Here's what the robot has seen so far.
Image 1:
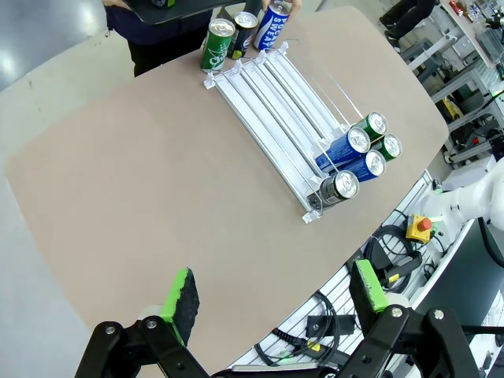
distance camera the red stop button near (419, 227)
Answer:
That's 79 centimeters.
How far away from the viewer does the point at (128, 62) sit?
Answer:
It's 147 centimeters away.
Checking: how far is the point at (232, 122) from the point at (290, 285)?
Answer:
Just about 36 centimeters.
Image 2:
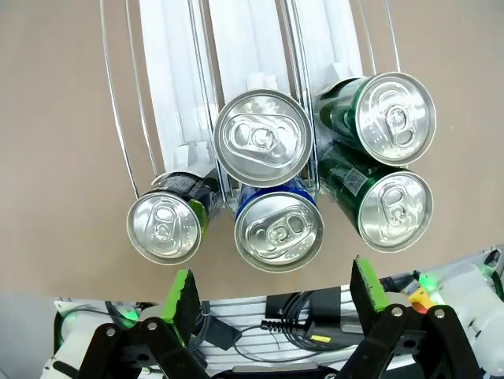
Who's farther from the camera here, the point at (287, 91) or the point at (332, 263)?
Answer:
The point at (332, 263) lies farther out.
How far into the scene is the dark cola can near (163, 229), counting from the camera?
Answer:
Estimated at 18 centimeters.
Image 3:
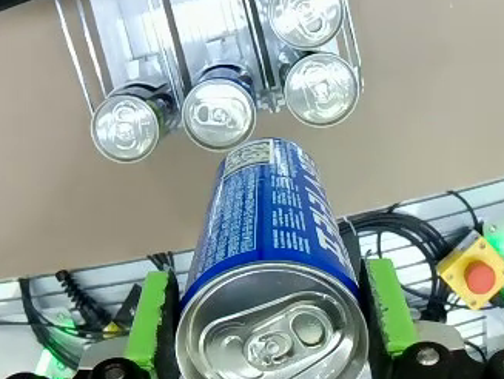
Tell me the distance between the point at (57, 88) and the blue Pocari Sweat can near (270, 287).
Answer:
Around 45 centimeters.
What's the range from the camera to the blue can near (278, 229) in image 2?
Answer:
Approximately 16 centimeters.
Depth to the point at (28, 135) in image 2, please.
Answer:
It's about 28 centimeters away.
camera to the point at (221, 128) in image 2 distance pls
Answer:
15 centimeters or so.
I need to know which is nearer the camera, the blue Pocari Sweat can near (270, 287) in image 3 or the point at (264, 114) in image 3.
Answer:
The blue Pocari Sweat can near (270, 287) in image 3 is in front.
